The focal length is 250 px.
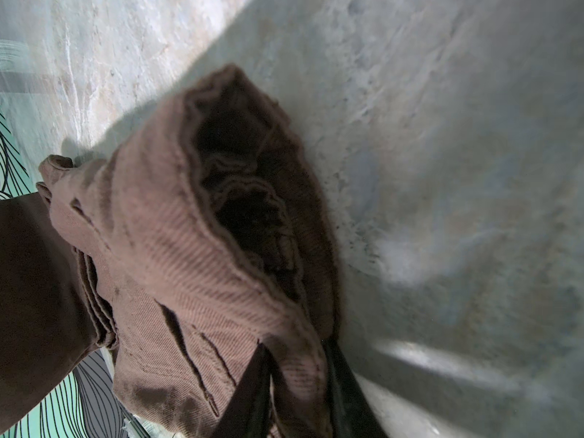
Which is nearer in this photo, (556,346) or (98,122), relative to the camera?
(556,346)

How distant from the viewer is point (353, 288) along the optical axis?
84mm

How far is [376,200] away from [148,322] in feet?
0.533

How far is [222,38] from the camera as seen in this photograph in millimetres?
90

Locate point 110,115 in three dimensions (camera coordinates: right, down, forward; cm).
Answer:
(-12.8, -6.8, 17.3)

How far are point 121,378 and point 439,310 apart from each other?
0.250 meters

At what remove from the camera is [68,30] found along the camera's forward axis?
0.178m

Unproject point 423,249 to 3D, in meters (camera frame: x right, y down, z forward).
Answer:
(0.036, 0.008, 0.067)

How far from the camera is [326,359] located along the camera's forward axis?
82 millimetres

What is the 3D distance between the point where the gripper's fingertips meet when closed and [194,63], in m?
0.119

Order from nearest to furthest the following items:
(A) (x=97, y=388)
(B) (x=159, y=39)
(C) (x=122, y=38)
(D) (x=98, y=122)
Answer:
(B) (x=159, y=39) < (C) (x=122, y=38) < (D) (x=98, y=122) < (A) (x=97, y=388)

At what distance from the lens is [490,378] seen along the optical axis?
65 millimetres

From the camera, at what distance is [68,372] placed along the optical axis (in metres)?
0.239

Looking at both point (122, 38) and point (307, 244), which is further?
point (122, 38)

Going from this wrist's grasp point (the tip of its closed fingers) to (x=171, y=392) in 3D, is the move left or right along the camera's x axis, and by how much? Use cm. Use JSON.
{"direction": "left", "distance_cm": 8.6}

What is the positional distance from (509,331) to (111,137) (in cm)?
23.8

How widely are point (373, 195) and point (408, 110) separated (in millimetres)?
22

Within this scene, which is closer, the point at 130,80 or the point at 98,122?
the point at 130,80

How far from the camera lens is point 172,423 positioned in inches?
7.10

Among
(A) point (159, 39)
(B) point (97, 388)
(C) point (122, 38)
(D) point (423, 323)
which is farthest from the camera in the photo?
(B) point (97, 388)

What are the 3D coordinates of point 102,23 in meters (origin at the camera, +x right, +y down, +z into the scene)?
(-0.111, -0.107, 0.144)

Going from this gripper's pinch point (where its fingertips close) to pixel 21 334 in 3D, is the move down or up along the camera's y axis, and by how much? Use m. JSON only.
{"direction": "down", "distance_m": 0.041}

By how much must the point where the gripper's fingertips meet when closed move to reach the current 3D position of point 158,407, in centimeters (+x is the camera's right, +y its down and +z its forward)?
(-10.1, 8.3, 9.3)

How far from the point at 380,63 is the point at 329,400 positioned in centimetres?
9.1

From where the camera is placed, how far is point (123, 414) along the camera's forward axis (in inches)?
26.16

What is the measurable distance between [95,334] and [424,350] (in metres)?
0.303

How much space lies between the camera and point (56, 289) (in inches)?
9.02
